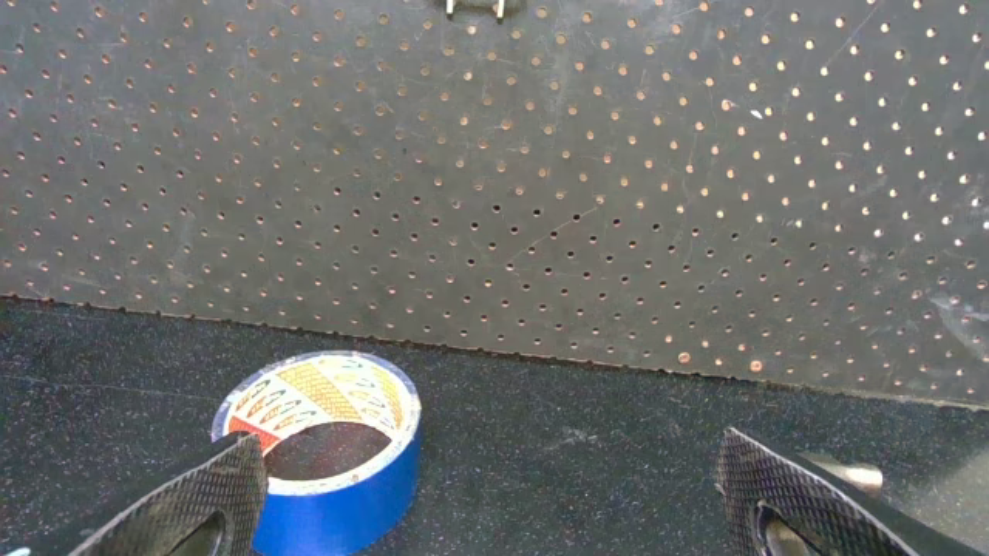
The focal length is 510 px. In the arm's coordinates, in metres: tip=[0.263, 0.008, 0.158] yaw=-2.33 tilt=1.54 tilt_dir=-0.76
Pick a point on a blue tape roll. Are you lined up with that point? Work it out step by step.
Blue tape roll: at (322, 448)
Going straight down, the gripper lands: below the image
Error right in the image ~ -0.080 m
Error up in the image ~ 0.120 m
Image right, in the arm's axes = (cos(yaw), sin(yaw)) = (cos(-2.33), sin(-2.33)) = (-0.688, -0.725)
Image up, in the arm's axes = (-sin(yaw), cos(yaw)) = (0.725, -0.688)
Move = error right * image right + error up * image up = -0.080 * (-0.688, -0.725) + 0.120 * (0.725, -0.688) = (0.142, -0.025) m
Target = tip + move = (0.263, 0.008) + (0.142, -0.025) = (0.405, -0.017) m
Length of the move = sqrt(0.142**2 + (-0.025)**2) = 0.144 m
Lined up (within 0.02 m)? 0.144 >= 0.02, so no
